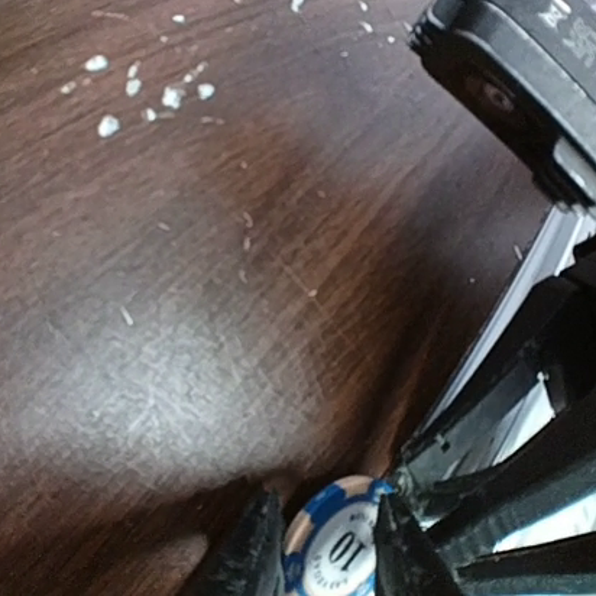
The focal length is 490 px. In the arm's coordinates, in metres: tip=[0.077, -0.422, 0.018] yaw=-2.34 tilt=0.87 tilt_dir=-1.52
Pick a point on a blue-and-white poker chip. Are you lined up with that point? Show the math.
Blue-and-white poker chip: pixel (337, 538)
Spot straight below the gripper: (314, 508)
Gap right in the image ≈ 0.008 m
Gap up in the image ≈ -0.009 m
Image right, in the arm's axes = (cos(yaw), sin(yaw)) = (cos(-2.34), sin(-2.34)) = (-0.696, -0.718)
Image up, in the arm's axes = (-sin(yaw), cos(yaw)) = (0.718, -0.696)
Move = gap right · image right + gap up · image up = 0.008 · (-0.696, -0.718) + (-0.009) · (0.718, -0.696) = (-0.012, 0.001) m
New position = tip + move = (0.077, -0.422) + (-0.012, 0.001) = (0.065, -0.421) m
Length of the move = √((-0.012)² + 0.001²) = 0.012 m
Lined up (within 0.02 m)? 0.012 < 0.02, so yes
